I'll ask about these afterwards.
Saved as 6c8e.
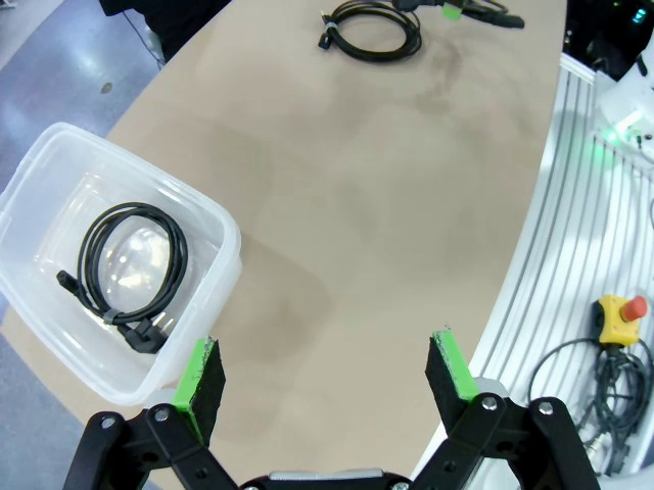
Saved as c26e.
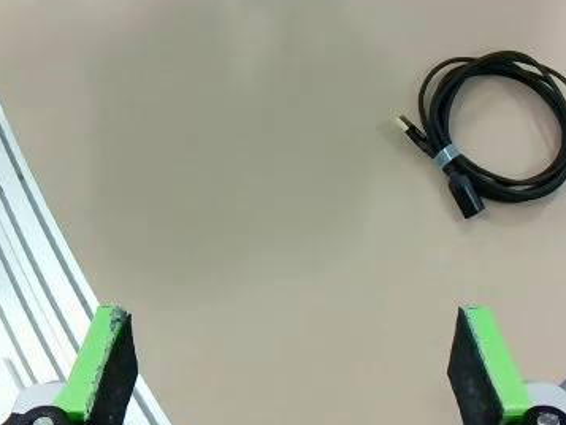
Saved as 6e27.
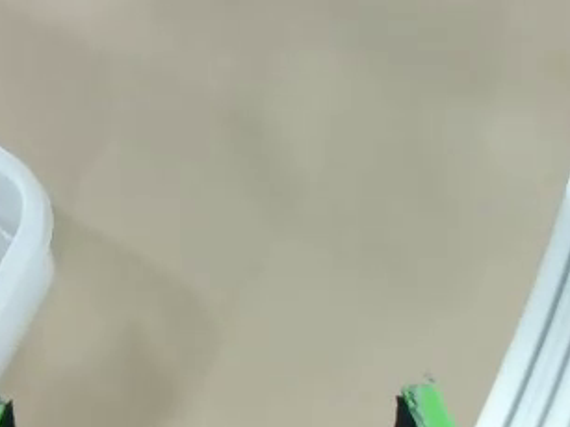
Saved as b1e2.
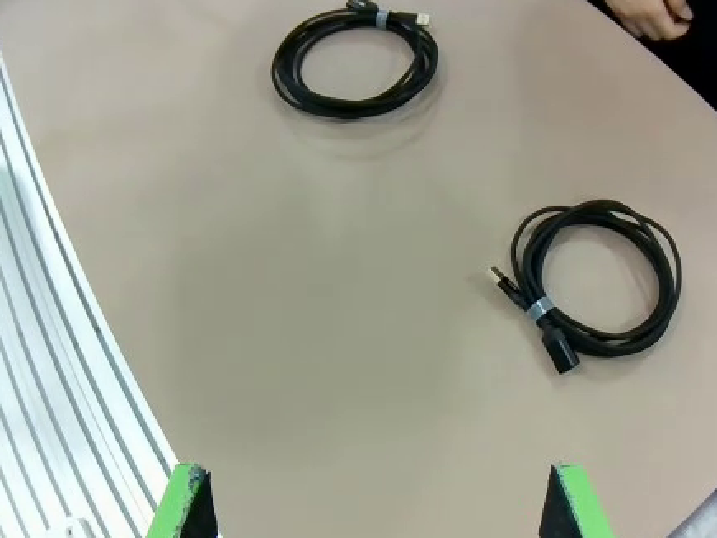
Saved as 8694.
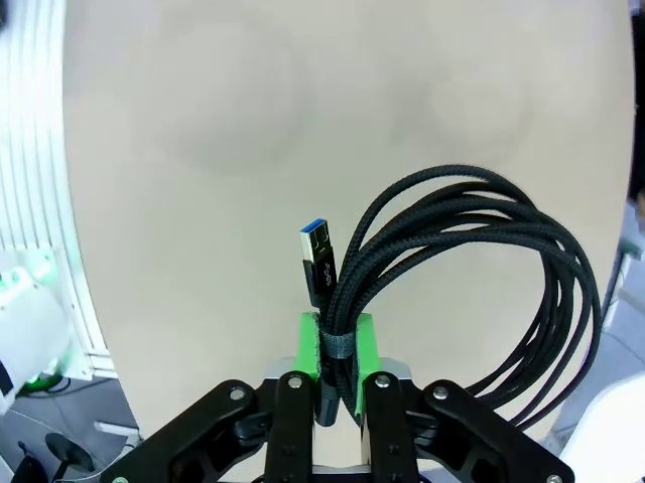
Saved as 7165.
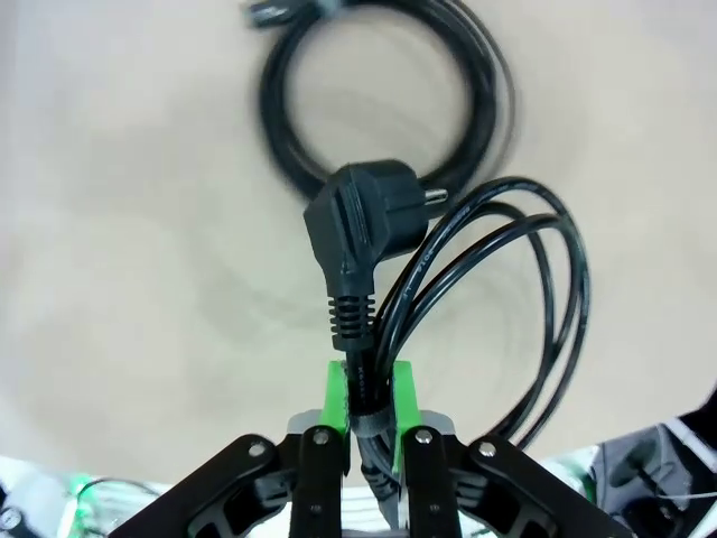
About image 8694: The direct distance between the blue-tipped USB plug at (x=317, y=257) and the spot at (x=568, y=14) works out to 36.7 cm.
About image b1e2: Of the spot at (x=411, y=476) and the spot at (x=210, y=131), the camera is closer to the spot at (x=411, y=476).
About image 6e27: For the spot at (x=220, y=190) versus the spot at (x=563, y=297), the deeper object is the spot at (x=563, y=297).
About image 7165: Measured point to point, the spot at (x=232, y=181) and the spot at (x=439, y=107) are 13.4 cm apart.
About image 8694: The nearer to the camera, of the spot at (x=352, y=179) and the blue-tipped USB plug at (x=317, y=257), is the blue-tipped USB plug at (x=317, y=257).
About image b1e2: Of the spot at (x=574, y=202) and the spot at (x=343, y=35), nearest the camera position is the spot at (x=574, y=202).
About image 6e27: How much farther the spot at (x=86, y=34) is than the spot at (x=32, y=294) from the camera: 11.5 cm.
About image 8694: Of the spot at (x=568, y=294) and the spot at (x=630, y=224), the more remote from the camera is the spot at (x=630, y=224).
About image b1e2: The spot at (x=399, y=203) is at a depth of 48.7 cm.
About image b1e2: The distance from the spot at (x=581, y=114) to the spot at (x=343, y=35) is 25.1 cm.
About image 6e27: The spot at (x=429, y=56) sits 48.6 cm from the camera.
